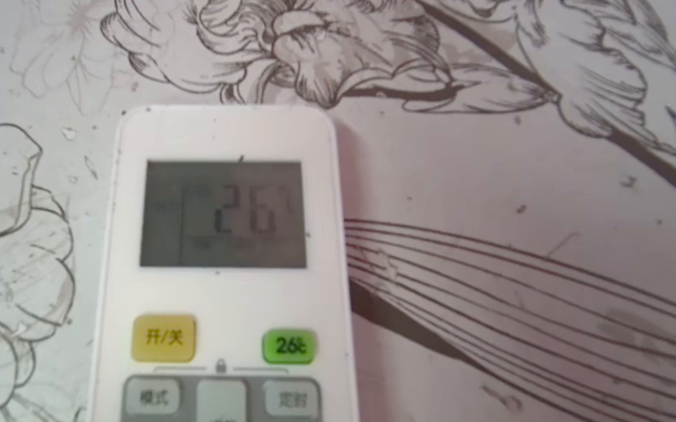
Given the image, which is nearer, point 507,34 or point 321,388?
point 321,388

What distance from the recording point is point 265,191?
0.107m

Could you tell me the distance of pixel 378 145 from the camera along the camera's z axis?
14.1 centimetres

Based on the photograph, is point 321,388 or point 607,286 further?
point 607,286

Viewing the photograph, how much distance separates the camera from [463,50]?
0.159m

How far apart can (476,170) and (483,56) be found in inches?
1.44

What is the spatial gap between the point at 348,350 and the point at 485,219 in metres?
0.060

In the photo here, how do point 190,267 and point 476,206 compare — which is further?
point 476,206

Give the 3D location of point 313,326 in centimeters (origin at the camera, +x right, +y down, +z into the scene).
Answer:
(-0.6, 2.3, 9.6)

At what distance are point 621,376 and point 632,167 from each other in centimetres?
5.5

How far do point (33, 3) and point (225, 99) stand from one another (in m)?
0.074

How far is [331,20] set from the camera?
0.155m

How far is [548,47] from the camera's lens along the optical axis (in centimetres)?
16.5

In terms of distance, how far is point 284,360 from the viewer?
0.090 m

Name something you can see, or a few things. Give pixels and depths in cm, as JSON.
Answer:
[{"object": "remote", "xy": [223, 405], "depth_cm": 8.4}]

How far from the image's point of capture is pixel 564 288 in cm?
13.4

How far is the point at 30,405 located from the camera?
94 mm

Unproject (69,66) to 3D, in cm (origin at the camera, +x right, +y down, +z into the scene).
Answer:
(-8.4, -4.3, 13.2)
